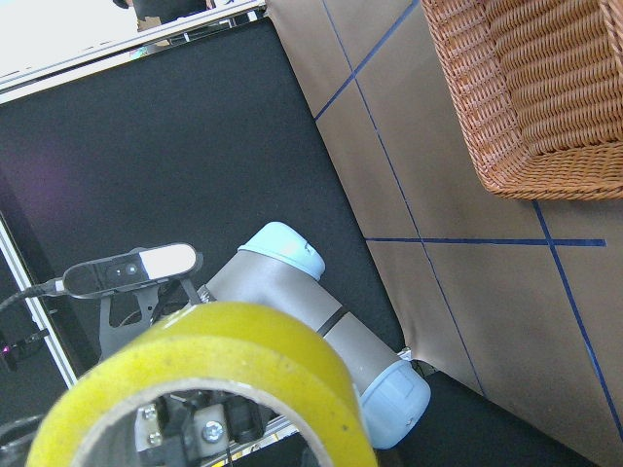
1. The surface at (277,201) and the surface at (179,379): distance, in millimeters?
1283
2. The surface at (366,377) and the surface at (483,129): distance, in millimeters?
358
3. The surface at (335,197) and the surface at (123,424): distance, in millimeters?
1306
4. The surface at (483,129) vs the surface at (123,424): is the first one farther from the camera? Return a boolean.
True
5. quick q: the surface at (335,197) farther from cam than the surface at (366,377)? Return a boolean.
True
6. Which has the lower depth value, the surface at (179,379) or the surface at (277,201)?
surface at (179,379)
